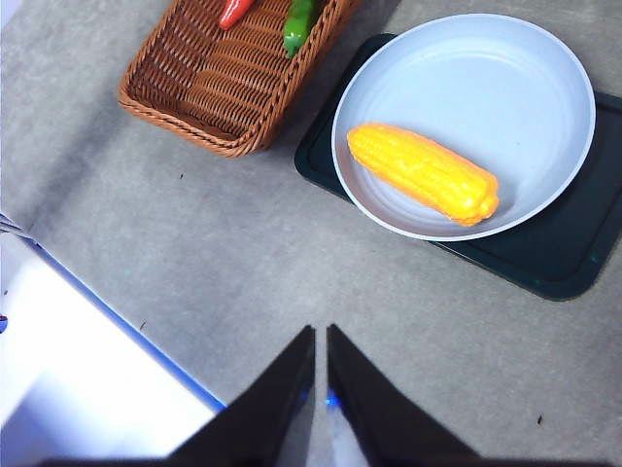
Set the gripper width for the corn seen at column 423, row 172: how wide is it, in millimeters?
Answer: 45 mm
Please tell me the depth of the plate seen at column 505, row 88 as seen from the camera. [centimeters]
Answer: It's 36.4 cm away.
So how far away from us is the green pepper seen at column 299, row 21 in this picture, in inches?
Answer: The camera is 16.4 in from the green pepper seen at column 299, row 21.
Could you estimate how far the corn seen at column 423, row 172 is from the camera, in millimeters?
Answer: I'd say 320 mm.
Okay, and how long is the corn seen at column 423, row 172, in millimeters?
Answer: It's about 130 mm long.
